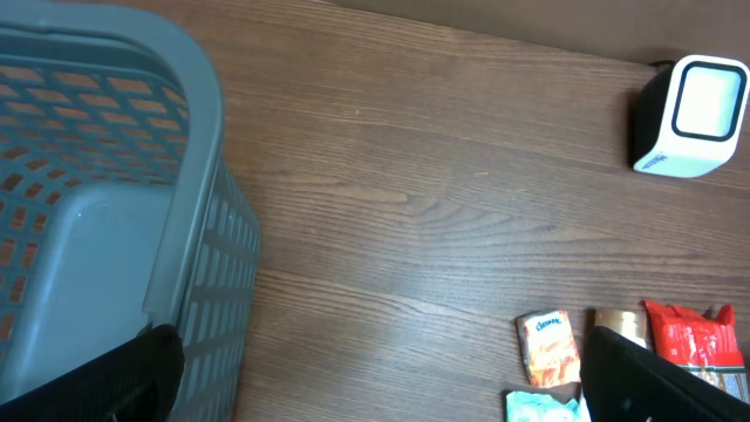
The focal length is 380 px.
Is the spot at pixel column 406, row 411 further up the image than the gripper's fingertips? No.
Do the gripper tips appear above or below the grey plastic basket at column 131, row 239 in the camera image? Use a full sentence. The gripper tips appear below the grey plastic basket at column 131, row 239 in the camera image.
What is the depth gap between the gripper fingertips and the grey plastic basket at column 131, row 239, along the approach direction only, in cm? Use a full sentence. Along the tool axis, the grey plastic basket at column 131, row 239 sits beyond the tool tip by 29.6 centimetres.
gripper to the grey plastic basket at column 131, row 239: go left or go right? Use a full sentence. Compared with the jaws, the grey plastic basket at column 131, row 239 is off to the left.
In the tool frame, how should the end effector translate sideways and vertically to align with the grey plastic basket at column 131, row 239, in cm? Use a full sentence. It's 27.5 centimetres left and 14.1 centimetres down in the gripper's frame.
